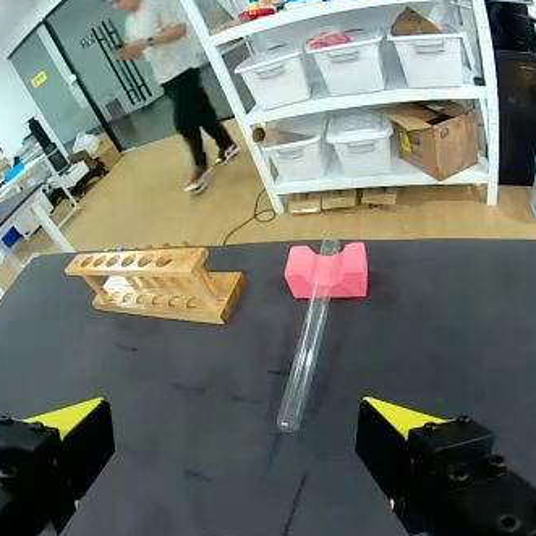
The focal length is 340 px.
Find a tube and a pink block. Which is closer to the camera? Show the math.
Tube: pixel (302, 376), depth: about 29.2 cm
Pink block: pixel (344, 271), depth: about 32.2 cm
Compare the depths: 29.2 < 32.2
Answer: tube
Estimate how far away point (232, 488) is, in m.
0.251
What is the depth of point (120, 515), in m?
0.258
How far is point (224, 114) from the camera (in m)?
3.418
